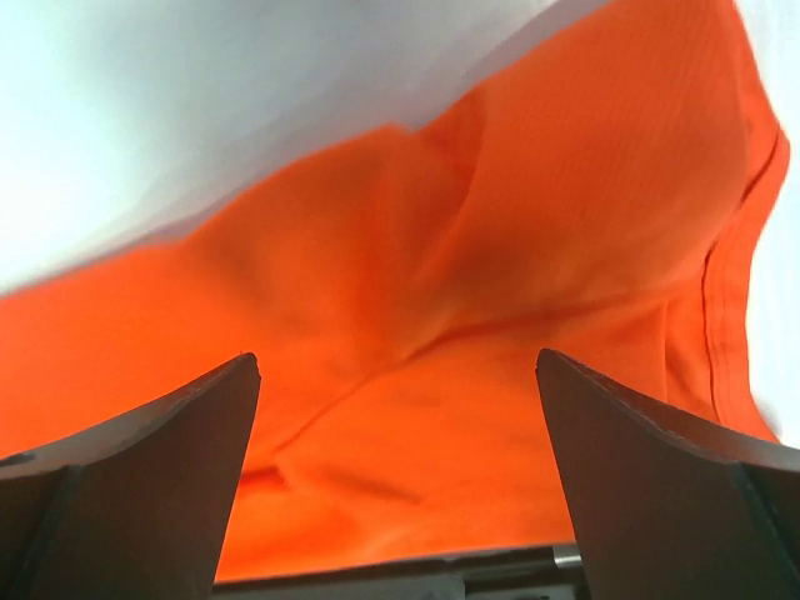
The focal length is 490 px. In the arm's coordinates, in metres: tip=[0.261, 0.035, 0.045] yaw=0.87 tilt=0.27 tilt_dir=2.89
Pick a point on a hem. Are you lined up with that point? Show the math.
Hem: pixel (726, 313)
Where the gripper would land: (403, 313)
Offset right in the picture ≈ 0.111 m
Offset up in the picture ≈ 0.003 m
Picture right, in the arm's axes = (cos(yaw), sin(yaw)) = (cos(0.87), sin(0.87)) = (0.645, 0.764)
Picture up, in the arm's axes = (-sin(yaw), cos(yaw)) = (-0.764, 0.645)
Move = offset right × picture right + offset up × picture up = 0.111 × (0.645, 0.764) + 0.003 × (-0.764, 0.645) = (0.069, 0.087) m
Target = tip + move = (0.261, 0.035) + (0.069, 0.087) = (0.330, 0.122) m
Length of the move = √(0.069² + 0.087²) = 0.111 m
Lined up (within 0.02 m)? 0.111 ≥ 0.02, so no
